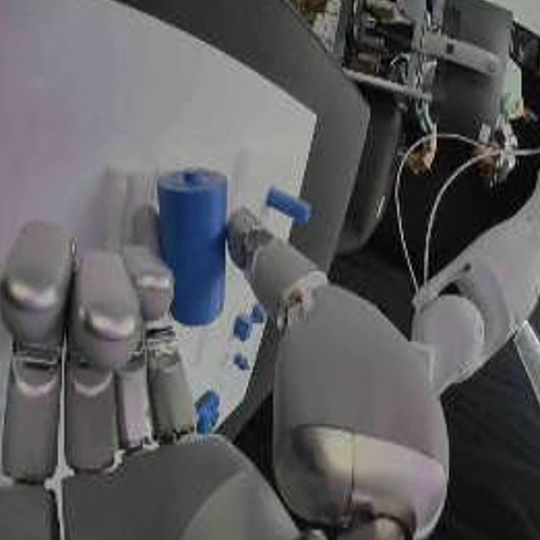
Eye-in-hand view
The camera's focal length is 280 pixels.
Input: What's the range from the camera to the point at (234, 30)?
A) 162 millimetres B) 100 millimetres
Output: A)
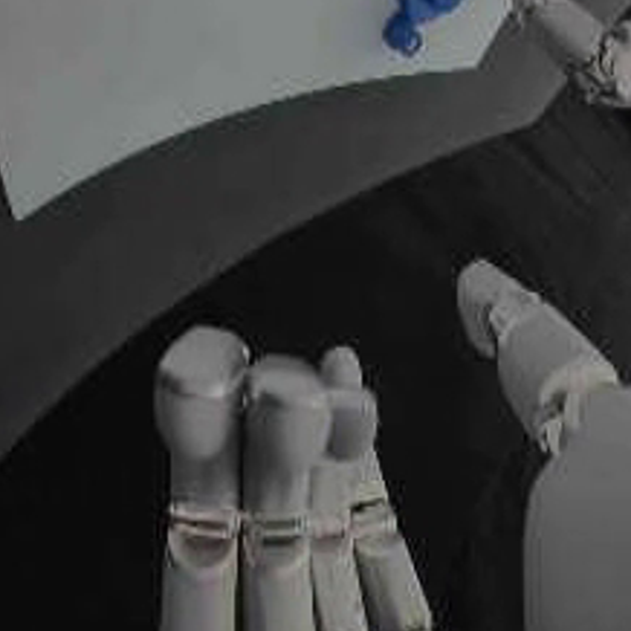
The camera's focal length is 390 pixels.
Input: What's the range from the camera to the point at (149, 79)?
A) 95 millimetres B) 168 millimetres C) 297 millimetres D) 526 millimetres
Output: B)
